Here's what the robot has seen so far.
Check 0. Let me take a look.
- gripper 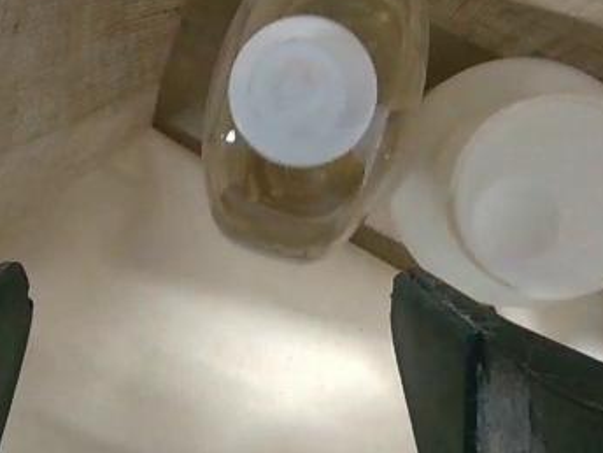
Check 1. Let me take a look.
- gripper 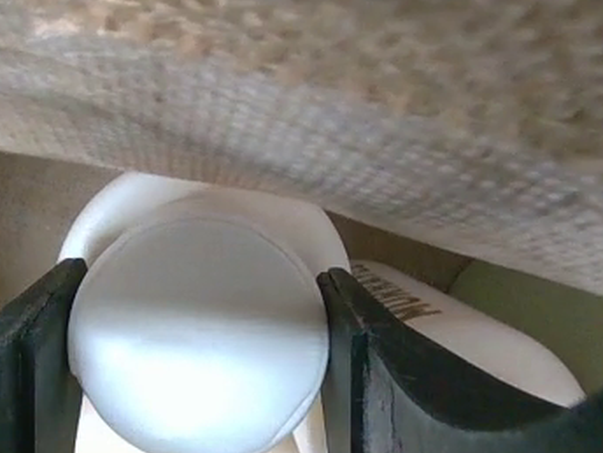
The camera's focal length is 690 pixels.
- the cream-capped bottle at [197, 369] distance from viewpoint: 12 centimetres
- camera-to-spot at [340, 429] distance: 12 centimetres
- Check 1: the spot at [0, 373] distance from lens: 9 centimetres
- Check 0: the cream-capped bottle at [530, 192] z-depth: 16 centimetres
